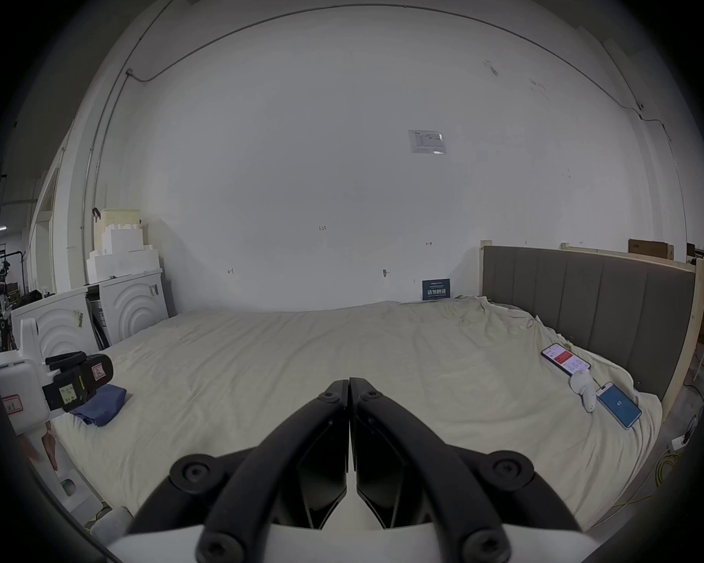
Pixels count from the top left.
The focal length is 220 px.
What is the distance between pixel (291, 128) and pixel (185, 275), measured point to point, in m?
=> Roughly 1.266m.
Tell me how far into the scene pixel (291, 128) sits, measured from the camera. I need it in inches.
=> Maybe 44.6in.
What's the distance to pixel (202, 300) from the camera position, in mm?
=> 1344mm.
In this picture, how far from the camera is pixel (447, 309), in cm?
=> The depth is 99.5cm.
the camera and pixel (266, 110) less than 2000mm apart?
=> yes
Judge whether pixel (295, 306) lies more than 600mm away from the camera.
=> yes
